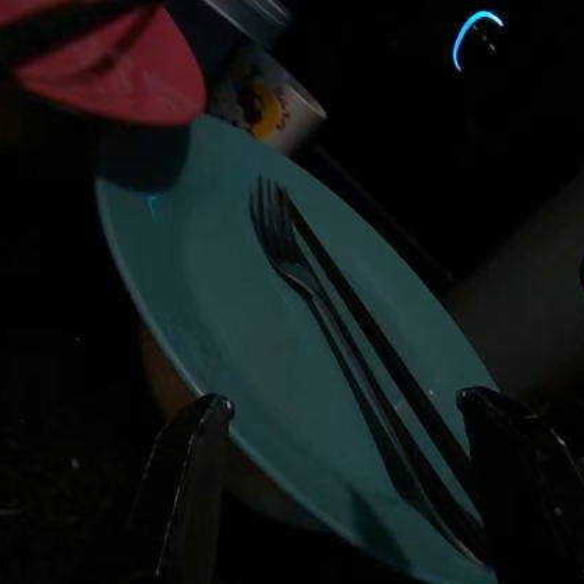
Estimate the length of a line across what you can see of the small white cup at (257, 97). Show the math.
True size ≈ 8.1 cm
Opposite edges: (226, 74), (309, 136)
Apparent size = sqrt((309 - 226)^2 + (136 - 74)^2) = 104 px
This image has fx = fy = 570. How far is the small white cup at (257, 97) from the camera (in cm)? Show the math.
Distance = focal length * true size / apparent size = 570 * 8.1 / 104 = 44.4 cm
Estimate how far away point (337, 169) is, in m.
0.543
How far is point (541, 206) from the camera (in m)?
0.464
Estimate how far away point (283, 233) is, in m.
0.245
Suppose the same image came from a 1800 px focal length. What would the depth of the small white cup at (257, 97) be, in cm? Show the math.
Distance = focal length * true size / apparent size = 1800 * 8.1 / 104 = 140.2 cm
